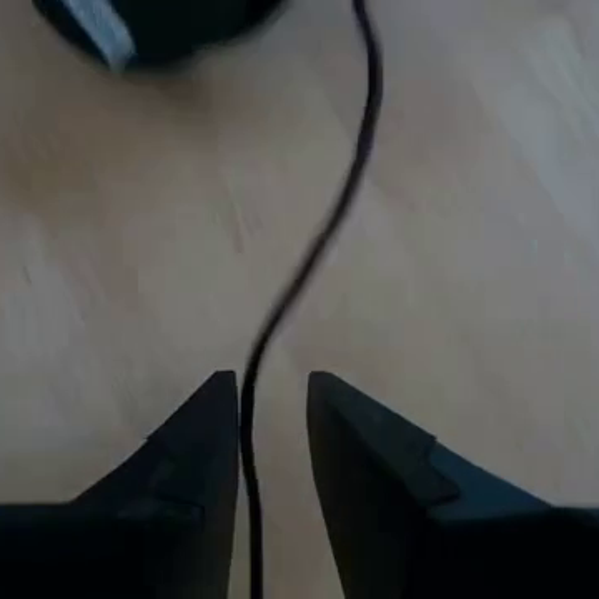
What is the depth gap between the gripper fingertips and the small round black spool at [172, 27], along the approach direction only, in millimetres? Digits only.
59
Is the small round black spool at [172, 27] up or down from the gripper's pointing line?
up
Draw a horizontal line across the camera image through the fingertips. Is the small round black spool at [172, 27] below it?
no
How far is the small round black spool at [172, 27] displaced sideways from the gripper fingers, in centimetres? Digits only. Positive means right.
-2.4
